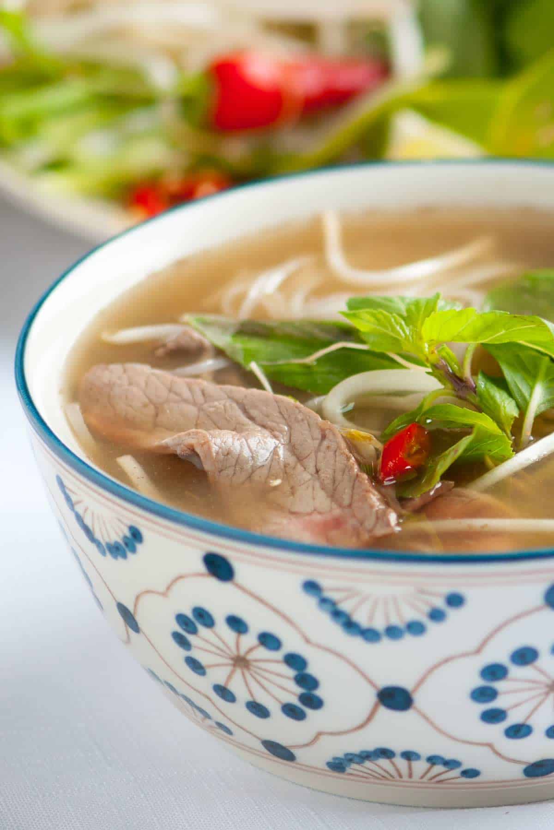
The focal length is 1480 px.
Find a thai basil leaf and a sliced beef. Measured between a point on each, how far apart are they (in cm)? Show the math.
Thai basil leaf: at (291, 350), depth ≈ 30.2 cm
Sliced beef: at (243, 451), depth ≈ 27.4 cm
Difference across the image ≈ 2.2 cm
Depth difference = 30.2 - 27.4 = 2.8 cm
Distance = √(difference across the image² + depth difference²) = √(2.2² + 2.8²) = 3.6 cm
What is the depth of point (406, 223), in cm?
38.4
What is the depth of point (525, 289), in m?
0.312
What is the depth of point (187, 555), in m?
0.235
